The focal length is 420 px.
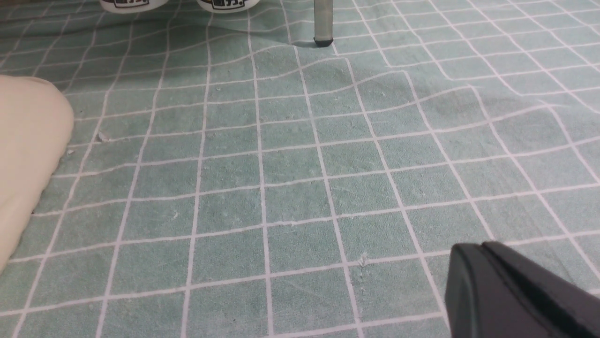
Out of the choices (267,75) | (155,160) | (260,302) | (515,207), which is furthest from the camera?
(267,75)

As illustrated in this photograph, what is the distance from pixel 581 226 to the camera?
0.911ft

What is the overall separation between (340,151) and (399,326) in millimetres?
152

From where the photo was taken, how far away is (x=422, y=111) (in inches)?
14.98

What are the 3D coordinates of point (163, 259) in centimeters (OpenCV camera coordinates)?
(-9.0, 5.7, 28.0)

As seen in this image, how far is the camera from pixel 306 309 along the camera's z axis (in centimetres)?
24.8

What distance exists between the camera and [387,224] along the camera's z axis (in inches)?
11.41

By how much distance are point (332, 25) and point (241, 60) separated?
0.110 metres

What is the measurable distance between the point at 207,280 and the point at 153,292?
33mm

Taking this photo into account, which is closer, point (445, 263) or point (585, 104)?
point (445, 263)

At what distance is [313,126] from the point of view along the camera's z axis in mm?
374

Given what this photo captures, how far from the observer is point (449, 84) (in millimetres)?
407

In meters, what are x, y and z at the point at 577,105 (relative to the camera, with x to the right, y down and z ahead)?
(0.242, -0.059, 0.371)

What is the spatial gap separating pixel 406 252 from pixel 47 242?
244mm

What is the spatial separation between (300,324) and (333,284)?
32 mm

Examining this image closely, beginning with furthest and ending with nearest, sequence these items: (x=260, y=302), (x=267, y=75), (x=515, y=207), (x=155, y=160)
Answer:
(x=267, y=75) > (x=155, y=160) > (x=515, y=207) > (x=260, y=302)

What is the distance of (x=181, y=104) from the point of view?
411mm

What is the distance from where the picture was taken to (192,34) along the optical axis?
0.518 meters

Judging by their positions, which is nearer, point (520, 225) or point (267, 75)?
point (520, 225)

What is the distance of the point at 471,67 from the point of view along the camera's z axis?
1.405 feet

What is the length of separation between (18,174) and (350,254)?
9.37 inches

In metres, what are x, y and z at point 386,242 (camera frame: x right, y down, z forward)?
(0.057, 0.046, 0.279)

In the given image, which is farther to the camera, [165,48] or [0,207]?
[165,48]
